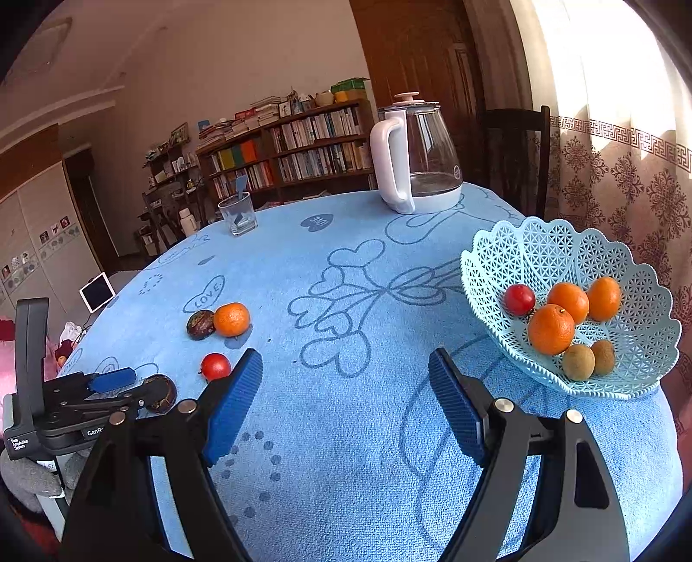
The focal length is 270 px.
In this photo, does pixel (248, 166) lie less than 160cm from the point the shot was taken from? No.
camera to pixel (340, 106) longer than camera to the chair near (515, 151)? Yes.
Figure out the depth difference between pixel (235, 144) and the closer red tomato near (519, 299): Approx. 179.5cm.
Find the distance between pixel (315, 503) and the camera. Approx. 11.4cm.
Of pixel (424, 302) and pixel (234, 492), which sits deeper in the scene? Pixel (424, 302).
